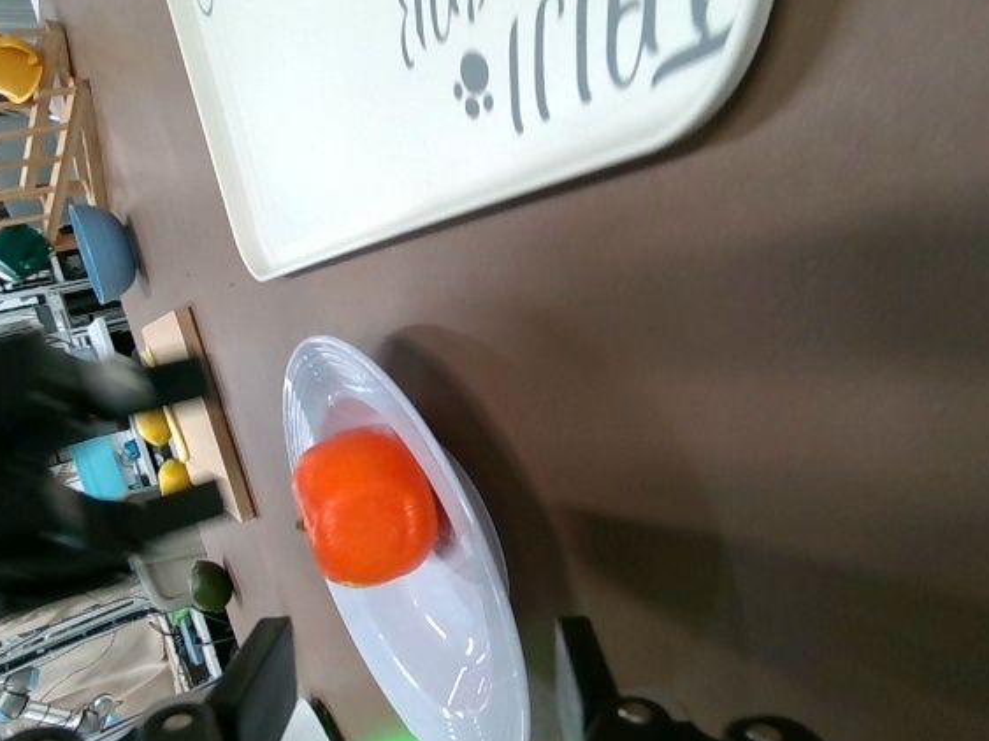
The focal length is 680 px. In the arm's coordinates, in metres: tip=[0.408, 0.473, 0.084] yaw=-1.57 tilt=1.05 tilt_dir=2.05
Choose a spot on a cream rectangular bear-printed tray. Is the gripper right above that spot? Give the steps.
Cream rectangular bear-printed tray: at (378, 104)
Where the gripper would land: (661, 518)
Error right in the picture ≈ -0.155 m
Error up in the picture ≈ 0.101 m
Picture right, in the arm's axes = (cos(yaw), sin(yaw)) = (cos(-1.57), sin(-1.57)) = (0.001, -1.000)
Picture up, in the arm's axes = (-sin(yaw), cos(yaw)) = (1.000, 0.001)
Move = error right × picture right + error up × picture up = -0.155 × (0.001, -1.000) + 0.101 × (1.000, 0.001) = (0.101, 0.155) m
New position = tip + move = (0.408, 0.473) + (0.101, 0.155) = (0.509, 0.628) m
Length of the move = √(0.101² + 0.155²) = 0.185 m
Lined up (within 0.02 m)? 0.185 ≥ 0.02, so no
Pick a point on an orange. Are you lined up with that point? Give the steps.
Orange: at (362, 490)
Where the gripper would land: (661, 518)
Error right in the picture ≈ -0.108 m
Error up in the picture ≈ -0.038 m (as if seen from straight overhead; perspective puts the point's pixel above the landing spot)
Picture right, in the arm's axes = (cos(yaw), sin(yaw)) = (cos(-1.57), sin(-1.57)) = (0.001, -1.000)
Picture up, in the arm's axes = (-sin(yaw), cos(yaw)) = (1.000, 0.001)
Move = error right × picture right + error up × picture up = -0.108 × (0.001, -1.000) + (-0.038) × (1.000, 0.001) = (-0.038, 0.108) m
New position = tip + move = (0.408, 0.473) + (-0.038, 0.108) = (0.370, 0.581) m
Length of the move = √((-0.038)² + 0.108²) = 0.114 m
Lined up (within 0.02 m)? 0.114 ≥ 0.02, so no
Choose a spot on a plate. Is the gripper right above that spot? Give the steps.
Plate: at (436, 638)
Where the gripper would land: (661, 518)
Error right in the picture ≈ -0.112 m
Error up in the picture ≈ -0.150 m
Picture right, in the arm's axes = (cos(yaw), sin(yaw)) = (cos(-1.57), sin(-1.57)) = (0.001, -1.000)
Picture up, in the arm's axes = (-sin(yaw), cos(yaw)) = (1.000, 0.001)
Move = error right × picture right + error up × picture up = -0.112 × (0.001, -1.000) + (-0.150) × (1.000, 0.001) = (-0.150, 0.112) m
New position = tip + move = (0.408, 0.473) + (-0.150, 0.112) = (0.258, 0.585) m
Length of the move = √((-0.150)² + 0.112²) = 0.187 m
Lined up (within 0.02 m)? 0.187 ≥ 0.02, so no
